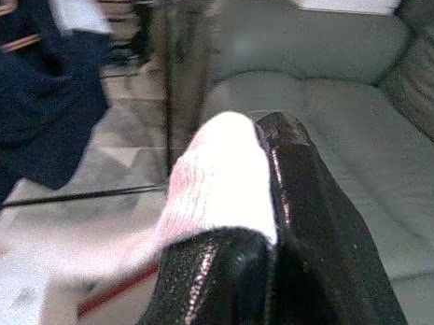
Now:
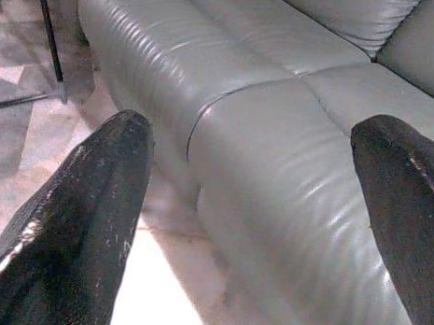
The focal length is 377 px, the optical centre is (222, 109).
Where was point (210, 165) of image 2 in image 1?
out of view
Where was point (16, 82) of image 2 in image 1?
[128, 165]
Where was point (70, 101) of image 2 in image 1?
hidden
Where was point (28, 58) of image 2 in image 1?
[143, 140]
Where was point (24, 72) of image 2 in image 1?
[138, 155]
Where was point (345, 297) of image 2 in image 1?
out of view
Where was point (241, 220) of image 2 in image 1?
out of view
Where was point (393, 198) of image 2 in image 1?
on the gripper
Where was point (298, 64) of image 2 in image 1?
out of view
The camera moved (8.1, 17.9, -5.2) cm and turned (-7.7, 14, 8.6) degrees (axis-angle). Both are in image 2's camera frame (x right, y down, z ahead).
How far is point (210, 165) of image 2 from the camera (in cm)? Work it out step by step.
Match in image 1: out of view, so can't triangulate
Depth ≈ 63.8 cm
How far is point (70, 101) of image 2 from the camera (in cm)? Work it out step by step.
Match in image 1: hidden, so can't triangulate
Depth ≈ 115.2 cm
